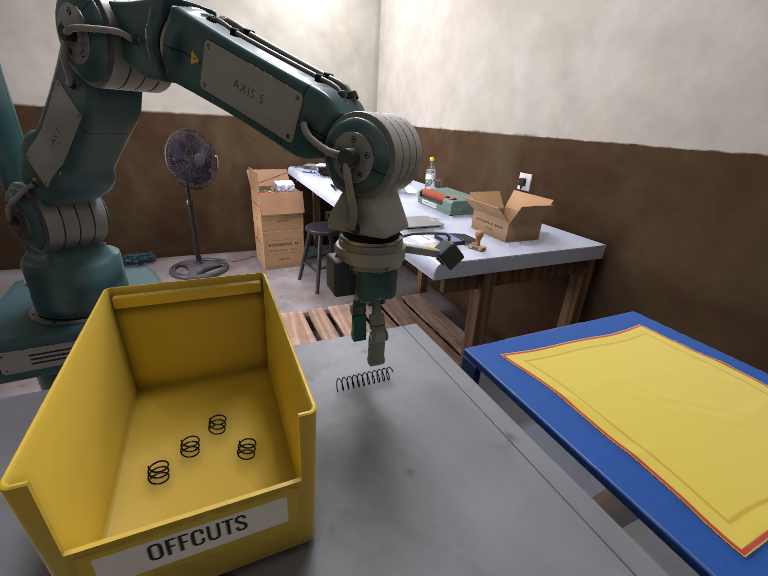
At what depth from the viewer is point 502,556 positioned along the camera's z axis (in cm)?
27.6

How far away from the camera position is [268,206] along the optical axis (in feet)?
9.498

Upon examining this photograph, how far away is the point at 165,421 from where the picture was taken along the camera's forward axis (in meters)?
0.373

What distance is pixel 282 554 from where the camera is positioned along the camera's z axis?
10.62 inches

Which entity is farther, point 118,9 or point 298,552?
point 118,9

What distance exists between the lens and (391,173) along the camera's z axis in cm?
30.8

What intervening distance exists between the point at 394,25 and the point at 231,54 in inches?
128.36

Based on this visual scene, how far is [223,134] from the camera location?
3.076 meters

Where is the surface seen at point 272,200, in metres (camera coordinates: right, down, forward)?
(-0.859, -0.674, 2.902)

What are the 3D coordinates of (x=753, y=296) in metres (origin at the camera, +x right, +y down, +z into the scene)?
(1.143, 0.026, 1.166)

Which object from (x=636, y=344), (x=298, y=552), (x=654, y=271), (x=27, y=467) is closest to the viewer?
(x=27, y=467)

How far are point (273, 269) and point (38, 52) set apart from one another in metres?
2.047

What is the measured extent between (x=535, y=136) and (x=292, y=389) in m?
1.947

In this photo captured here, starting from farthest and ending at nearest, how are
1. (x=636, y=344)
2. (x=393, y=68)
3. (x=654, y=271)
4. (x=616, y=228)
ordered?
(x=393, y=68), (x=616, y=228), (x=654, y=271), (x=636, y=344)

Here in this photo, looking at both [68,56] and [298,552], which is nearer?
[298,552]

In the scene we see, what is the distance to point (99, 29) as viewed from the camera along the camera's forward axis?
0.382 meters

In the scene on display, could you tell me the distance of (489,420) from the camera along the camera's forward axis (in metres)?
0.403

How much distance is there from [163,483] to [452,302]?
2502 mm

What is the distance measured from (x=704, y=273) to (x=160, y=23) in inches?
63.11

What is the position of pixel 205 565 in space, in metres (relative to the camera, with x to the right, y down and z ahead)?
(-0.116, 0.180, 0.244)

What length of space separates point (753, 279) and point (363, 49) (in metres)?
3.194

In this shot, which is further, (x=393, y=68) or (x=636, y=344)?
(x=393, y=68)

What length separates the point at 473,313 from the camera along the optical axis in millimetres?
1447
